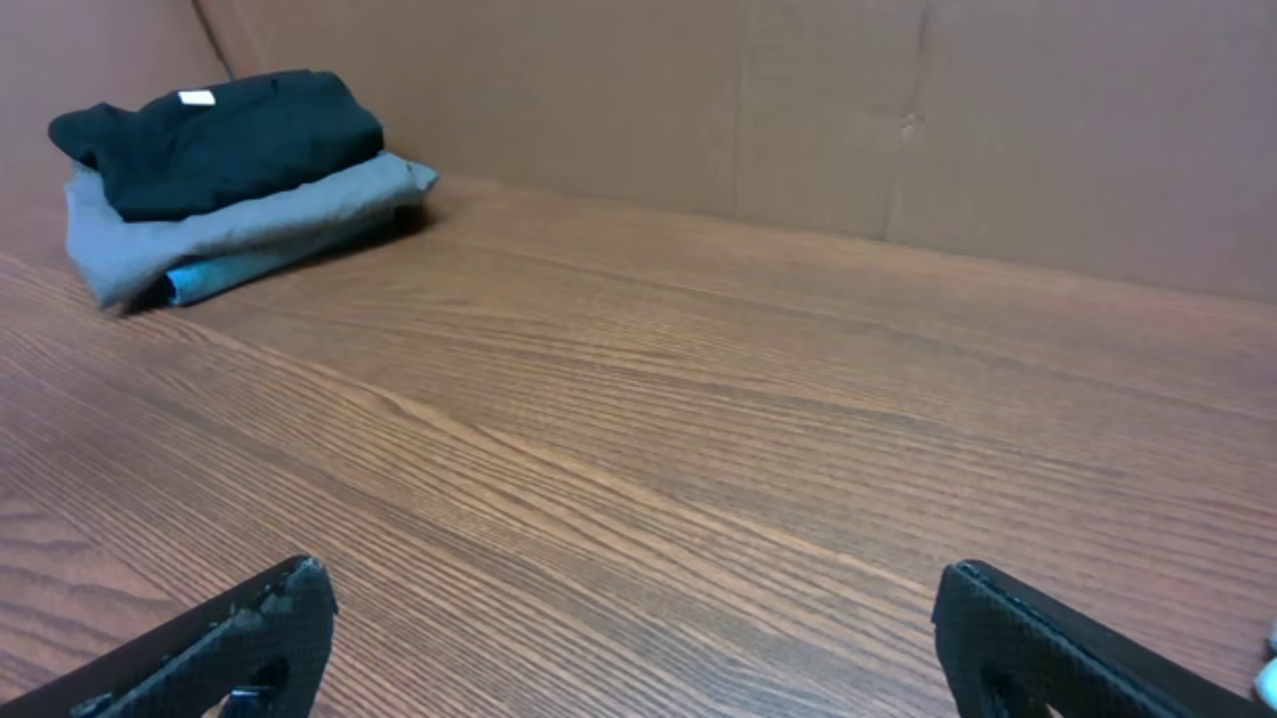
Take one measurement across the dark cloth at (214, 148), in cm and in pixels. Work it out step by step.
True size: about 23.9 cm
Endpoints: (98, 169), (375, 119)
Apparent size = sqrt((375 - 98)^2 + (169 - 119)^2) = 281 px
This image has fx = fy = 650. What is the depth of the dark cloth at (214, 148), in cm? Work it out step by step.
Distance = focal length * true size / apparent size = 650 * 23.9 / 281 = 55.3 cm
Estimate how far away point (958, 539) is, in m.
0.310
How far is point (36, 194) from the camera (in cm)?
77.6
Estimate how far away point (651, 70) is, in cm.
61.5
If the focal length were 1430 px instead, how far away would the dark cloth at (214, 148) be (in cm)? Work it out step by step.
Distance = focal length * true size / apparent size = 1430 * 23.9 / 281 = 121.6 cm
